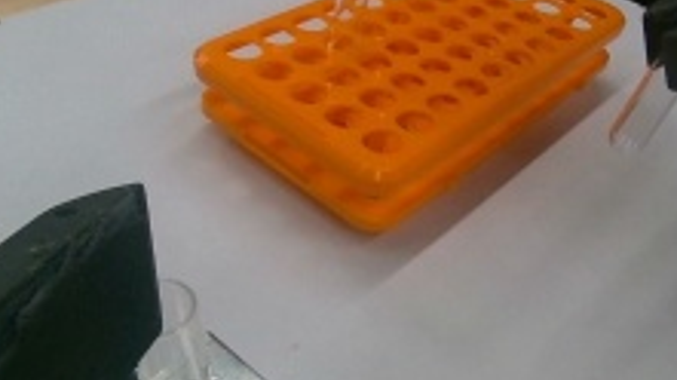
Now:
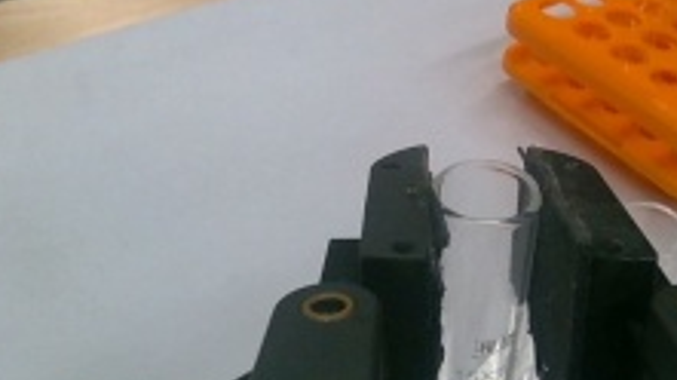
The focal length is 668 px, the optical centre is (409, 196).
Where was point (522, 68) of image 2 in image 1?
[218, 111]
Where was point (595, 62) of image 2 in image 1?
[272, 104]
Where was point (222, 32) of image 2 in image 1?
out of view
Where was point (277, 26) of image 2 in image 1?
out of view
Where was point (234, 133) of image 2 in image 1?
out of view
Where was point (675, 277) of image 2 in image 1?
[360, 307]
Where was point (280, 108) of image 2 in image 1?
out of view
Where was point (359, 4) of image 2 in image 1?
[62, 48]
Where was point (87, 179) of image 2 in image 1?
out of view
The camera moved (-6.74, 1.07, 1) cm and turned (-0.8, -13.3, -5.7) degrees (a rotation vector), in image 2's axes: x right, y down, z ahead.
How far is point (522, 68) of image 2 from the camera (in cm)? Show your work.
In image 1: (218, 111)
Lens distortion: small
Without the rotation = (218, 111) rotated by (0.8, 13.3, 5.7) degrees = (387, 94)
Parallax in x = 387 - 522 = -135 px
Pixels from centre = 387 - 409 = -22 px
Depth = (focal length · move right - pixels from centre · move ahead) / parallax = (668 · (-6.74) - (-22) · 1) / (-135) = (-4502.32 - (-22)) / (-135) = -4480.32 / (-135) = 33.2 cm
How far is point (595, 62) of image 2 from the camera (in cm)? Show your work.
In image 1: (272, 104)
Lens distortion: small
Without the rotation = (272, 104) rotated by (0.8, 13.3, 5.7) degrees = (439, 91)
Parallax in x = 439 - 595 = -156 px
Pixels from centre = 439 - 409 = 30 px
Depth = (focal length · move right - pixels from centre · move ahead) / parallax = (668 · (-6.74) - 30 · 1) / (-156) = (-4502.32 - 30) / (-156) = -4532.32 / (-156) = 29.1 cm
